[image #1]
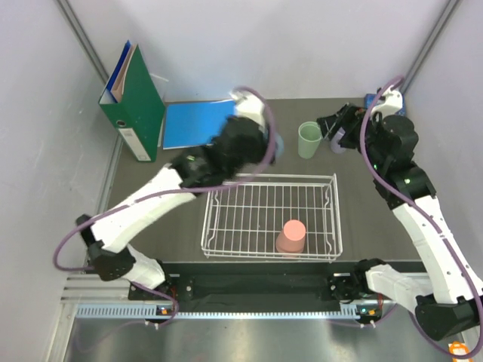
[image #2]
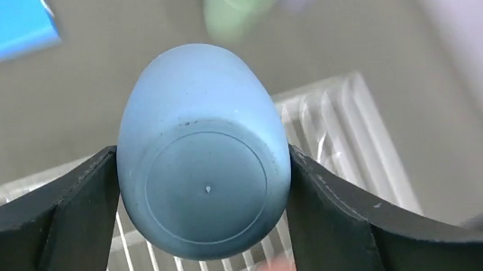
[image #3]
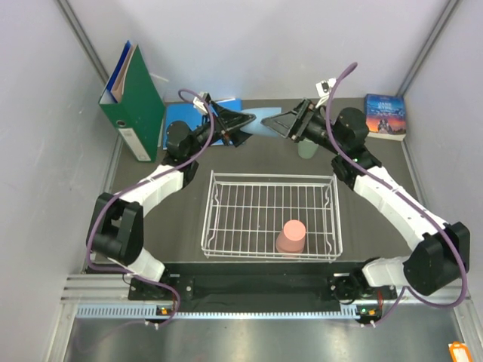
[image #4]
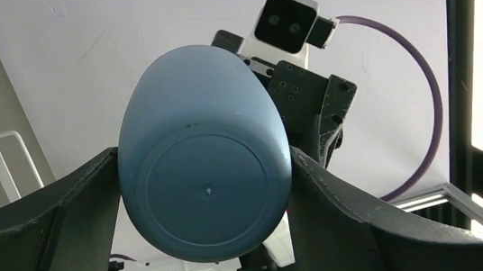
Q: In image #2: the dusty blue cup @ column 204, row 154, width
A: 0.057 m
